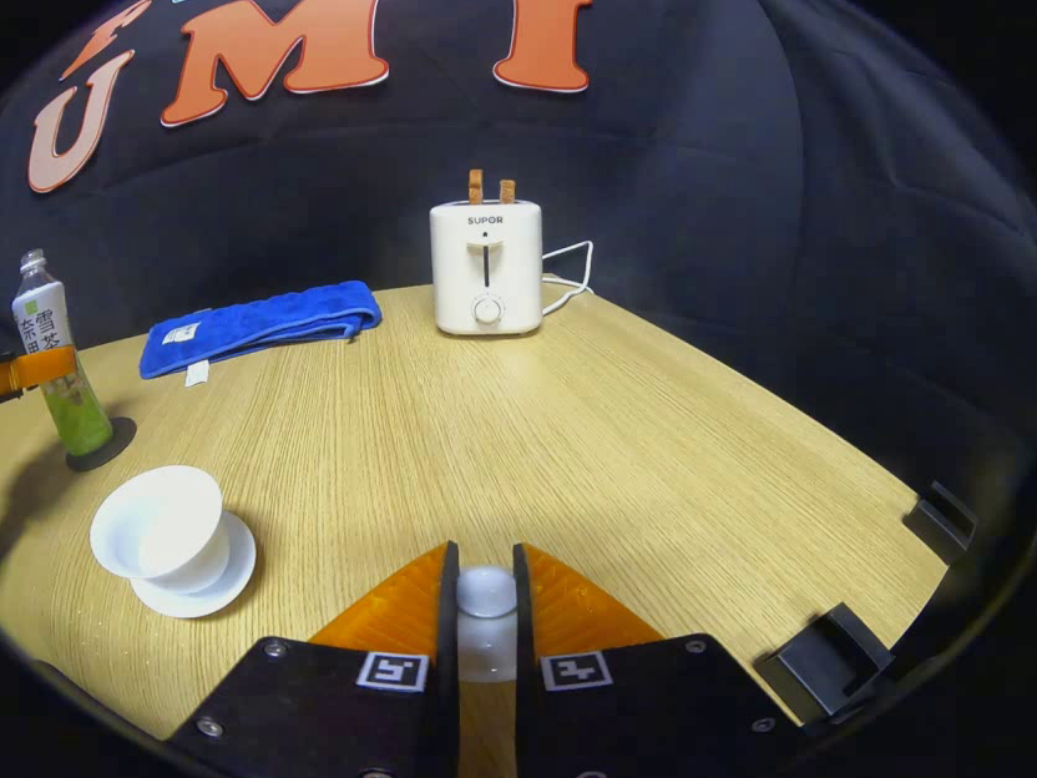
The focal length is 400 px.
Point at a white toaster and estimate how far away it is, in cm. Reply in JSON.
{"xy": [485, 233], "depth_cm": 42.4}
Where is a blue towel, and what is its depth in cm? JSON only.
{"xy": [324, 312], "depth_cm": 51.7}
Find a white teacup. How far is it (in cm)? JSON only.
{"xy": [158, 542], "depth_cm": 13.2}
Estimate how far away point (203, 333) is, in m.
0.47
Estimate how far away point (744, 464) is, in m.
0.24
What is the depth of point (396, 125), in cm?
51.8
